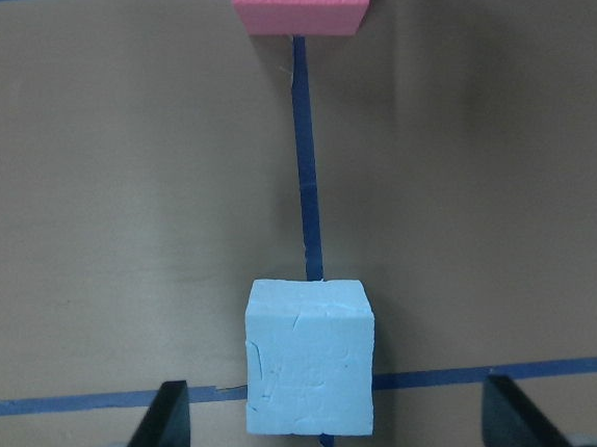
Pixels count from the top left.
Operator: Report the depth value at the point at (421, 295).
Robot: About 284 mm from the camera.
Operator: Which of the point at (173, 67) and the point at (364, 352) is at the front, depth-wise?
Robot: Looks like the point at (364, 352).
Operator: Estimate depth: the point at (312, 290).
Robot: The point at (312, 290) sits about 262 mm away.
Operator: Could you estimate how far the point at (425, 17) is from the camera?
Robot: The point at (425, 17) sits about 259 mm away.
Operator: Taking depth into account, what's the distance between the point at (479, 379) and the point at (364, 352)?
Robot: About 108 mm.
Operator: If you measured straight from the point at (312, 290) to the point at (425, 17) with a ruler, what would you get?
Robot: Around 160 mm.
Operator: how far apart the point at (173, 67) and the point at (421, 295)
Robot: Looks like 192 mm.
